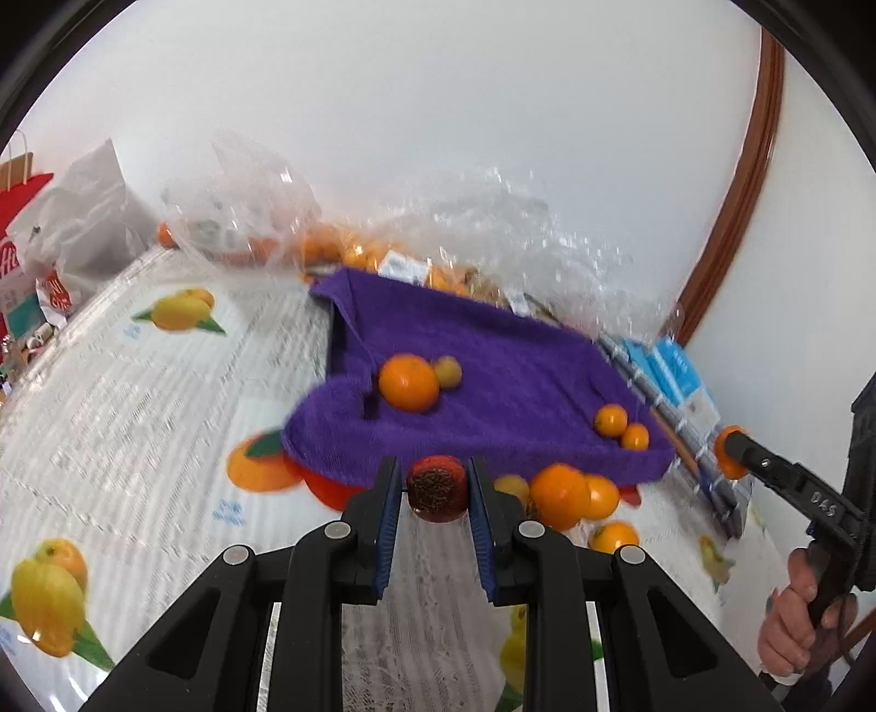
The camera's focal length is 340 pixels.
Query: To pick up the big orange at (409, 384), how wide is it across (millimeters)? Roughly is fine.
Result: 42
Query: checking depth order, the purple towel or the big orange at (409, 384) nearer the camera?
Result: big orange
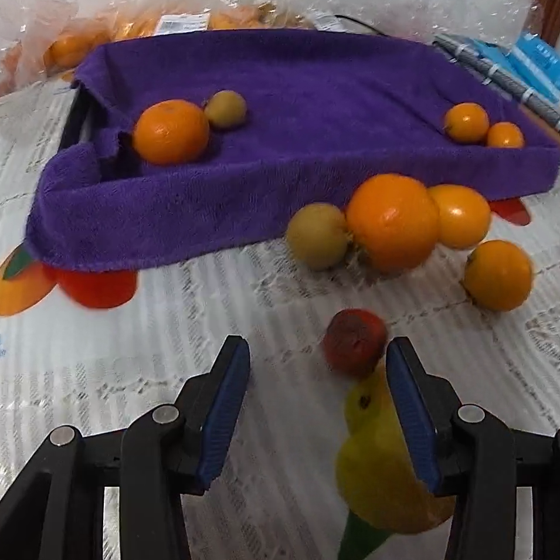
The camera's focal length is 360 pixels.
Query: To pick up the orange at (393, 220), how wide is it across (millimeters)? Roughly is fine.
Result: 37
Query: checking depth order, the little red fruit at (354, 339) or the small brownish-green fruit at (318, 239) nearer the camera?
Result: little red fruit
